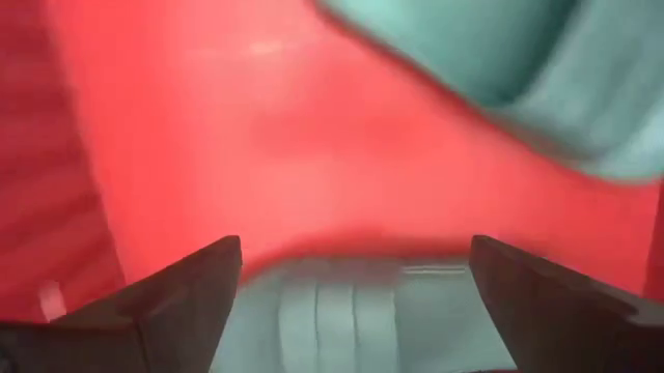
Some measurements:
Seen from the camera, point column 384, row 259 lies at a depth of 23.7 cm.
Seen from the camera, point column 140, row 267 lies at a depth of 23.4 cm.
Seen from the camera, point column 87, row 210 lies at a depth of 20.6 cm.
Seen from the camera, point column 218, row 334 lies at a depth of 8.8 cm.
